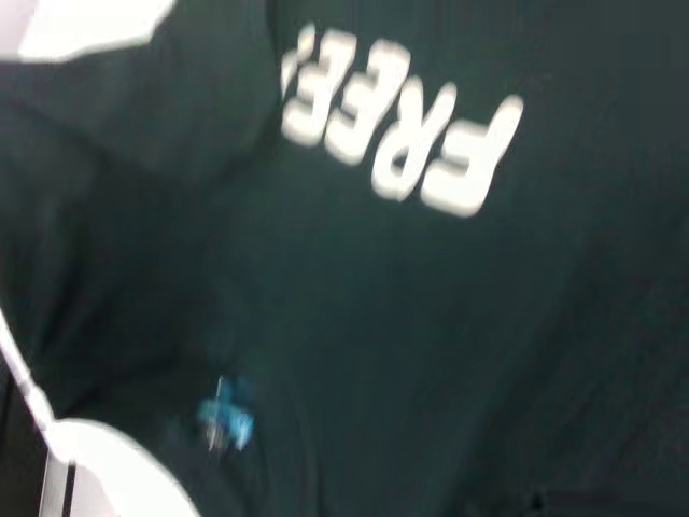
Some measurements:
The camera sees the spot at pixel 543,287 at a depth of 26 centimeters.
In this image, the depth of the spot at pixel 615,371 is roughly 24 centimeters.
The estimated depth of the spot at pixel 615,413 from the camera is 23 centimeters.
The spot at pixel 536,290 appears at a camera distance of 26 centimeters.
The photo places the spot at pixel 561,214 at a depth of 26 centimeters.
